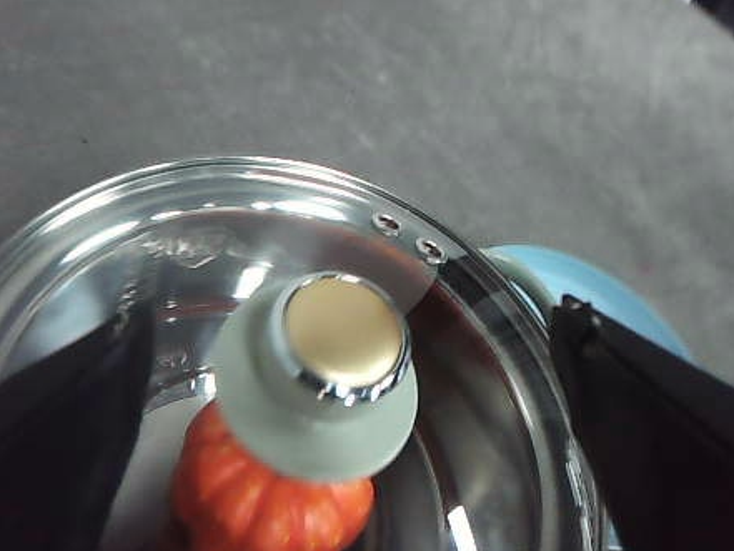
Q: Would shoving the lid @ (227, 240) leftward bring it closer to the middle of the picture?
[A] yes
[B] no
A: B
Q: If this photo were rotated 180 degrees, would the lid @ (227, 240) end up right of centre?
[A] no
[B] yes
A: B
